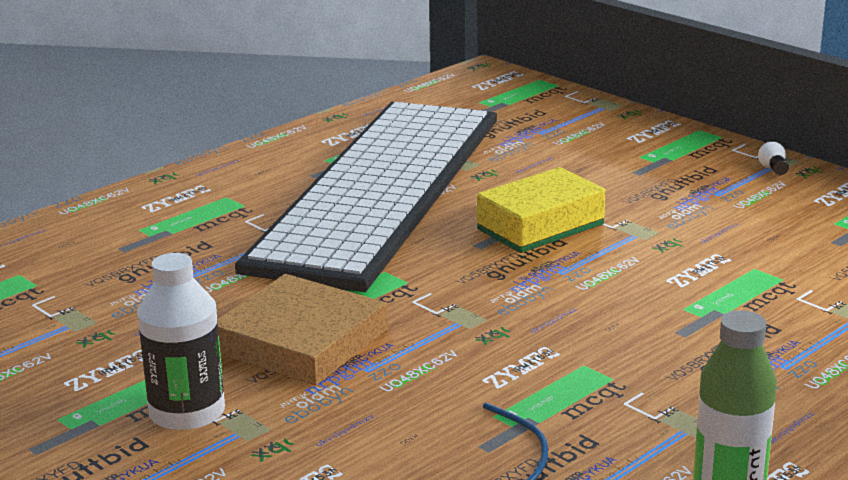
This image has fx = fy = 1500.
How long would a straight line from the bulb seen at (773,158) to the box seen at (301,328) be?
0.59 m
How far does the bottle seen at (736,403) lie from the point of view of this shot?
1.01 m
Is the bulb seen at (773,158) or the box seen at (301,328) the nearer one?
the box
